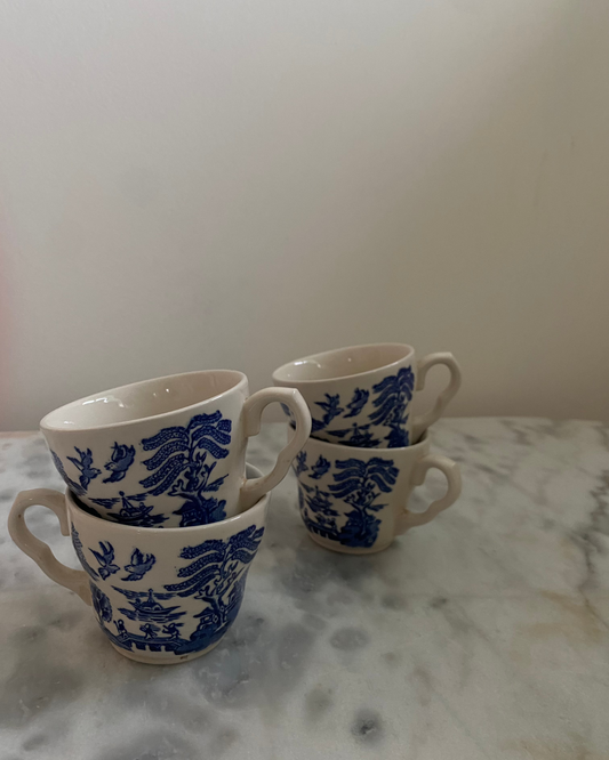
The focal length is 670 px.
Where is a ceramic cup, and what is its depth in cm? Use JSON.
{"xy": [170, 447], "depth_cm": 26.2}
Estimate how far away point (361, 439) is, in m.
0.36
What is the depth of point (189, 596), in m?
0.28
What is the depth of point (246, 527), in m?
0.29
